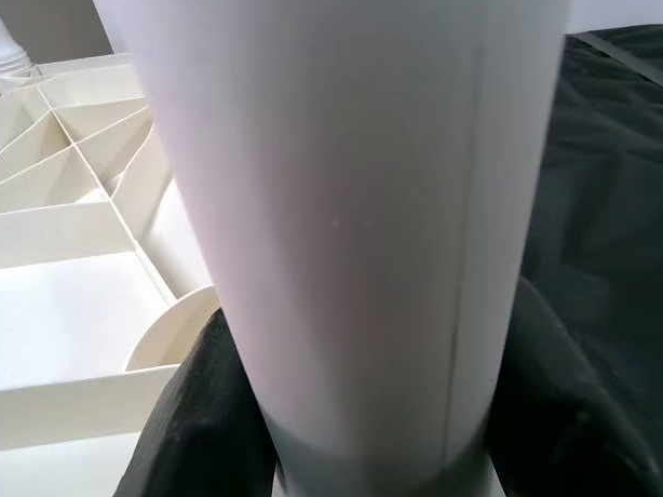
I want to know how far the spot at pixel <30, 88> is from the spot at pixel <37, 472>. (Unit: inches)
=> 14.7 inches
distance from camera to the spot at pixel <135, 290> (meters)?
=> 0.211 meters
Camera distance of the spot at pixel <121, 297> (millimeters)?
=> 209 millimeters
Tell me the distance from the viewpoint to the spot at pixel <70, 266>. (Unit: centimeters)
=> 22.9 centimeters
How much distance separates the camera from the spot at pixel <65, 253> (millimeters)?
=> 234 millimeters
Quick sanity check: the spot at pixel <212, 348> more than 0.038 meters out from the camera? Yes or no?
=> yes
